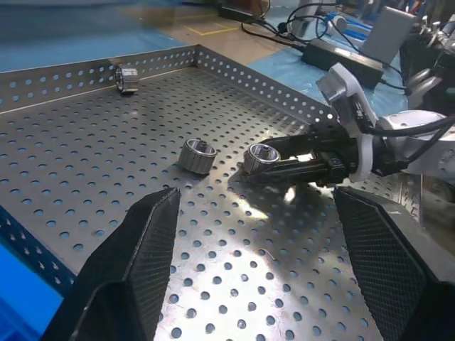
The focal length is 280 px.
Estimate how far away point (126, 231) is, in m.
0.070
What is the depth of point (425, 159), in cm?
26.9
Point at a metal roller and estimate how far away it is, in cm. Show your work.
Location: (197, 154)
Opposite edges: (190, 171), (203, 140)
Size in pixels = √((203 - 190)² + (171 - 140)²) = 34 px
Real size ≈ 3.3 cm
Distance from the camera = focal length · real size / size in pixels = 280 · 3.3 / 34 = 27.2 cm
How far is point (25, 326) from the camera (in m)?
0.104
